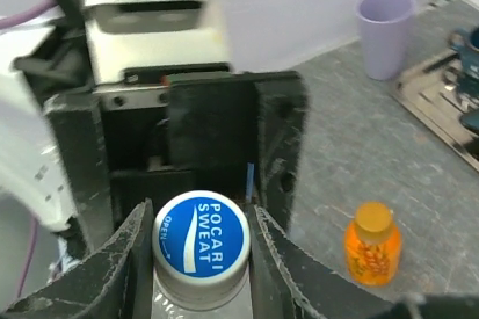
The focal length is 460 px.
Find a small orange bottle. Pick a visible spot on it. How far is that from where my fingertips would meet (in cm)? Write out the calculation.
Where the fingertips would meet: pixel (204, 217), depth ≈ 14.9 cm
Small orange bottle: pixel (374, 244), depth ≈ 49.4 cm
Ahead = object depth - fingertip depth = 49.4 - 14.9 = 34.5 cm
Right of the fingertips ≈ 18.1 cm
Down from the fingertips ≈ 7.8 cm
Distance = sqrt(ahead^2 + right^2 + down^2) = sqrt(34.5^2 + 18.1^2 + 7.8^2) = 39.7 cm
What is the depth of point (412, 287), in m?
0.545
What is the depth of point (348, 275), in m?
0.575
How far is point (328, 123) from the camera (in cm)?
73.9
